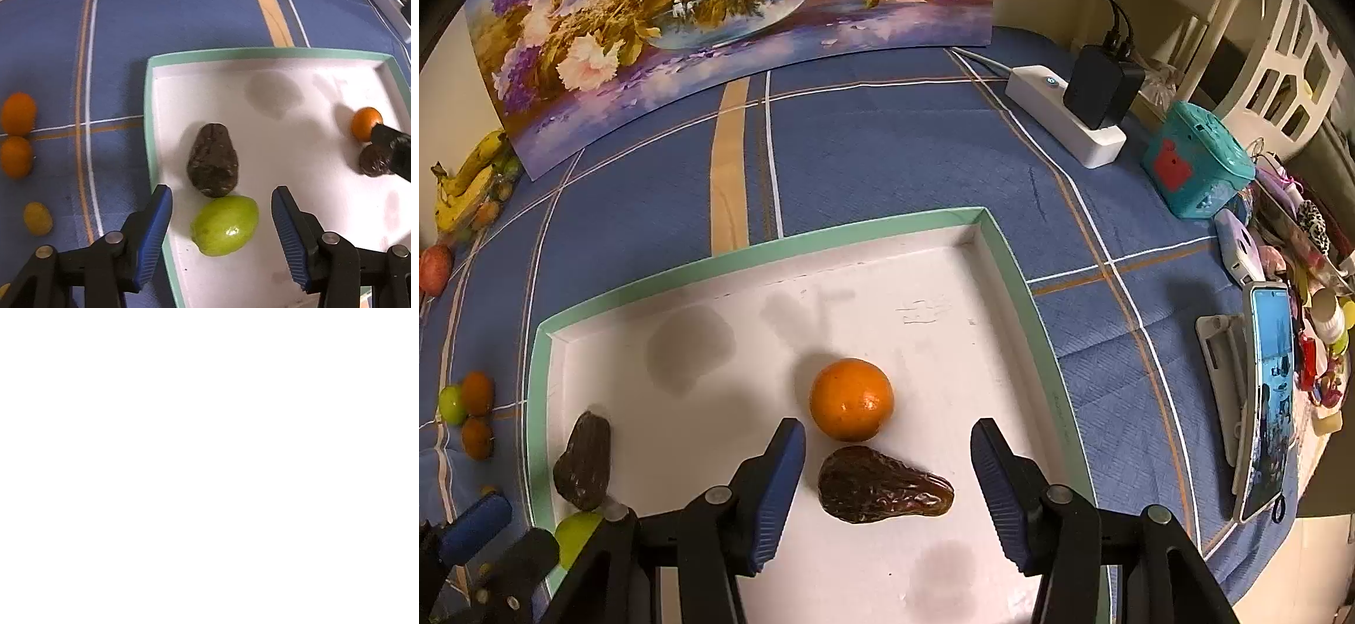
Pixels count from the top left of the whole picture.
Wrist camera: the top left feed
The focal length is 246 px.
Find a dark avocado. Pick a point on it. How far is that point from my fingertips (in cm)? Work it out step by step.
Where the fingertips would meet: pixel (218, 188), depth ≈ 13.1 cm
Dark avocado: pixel (213, 160), depth ≈ 16.2 cm
Forward = object depth - fingertip depth = 16.2 - 13.1 = 3.1 cm
Right of the fingertips ≈ -0.3 cm
Down from the fingertips ≈ -1.1 cm
Straight-line distance = sqrt(forward^2 + right^2 + down^2) = sqrt(3.1^2 + (-0.3)^2 + (-1.1)^2) = 3.3 cm
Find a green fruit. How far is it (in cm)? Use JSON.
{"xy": [224, 225], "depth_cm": 14.4}
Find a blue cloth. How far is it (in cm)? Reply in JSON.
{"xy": [175, 4], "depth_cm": 24.6}
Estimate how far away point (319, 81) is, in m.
0.240
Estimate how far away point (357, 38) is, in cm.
27.9
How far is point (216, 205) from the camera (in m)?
0.152
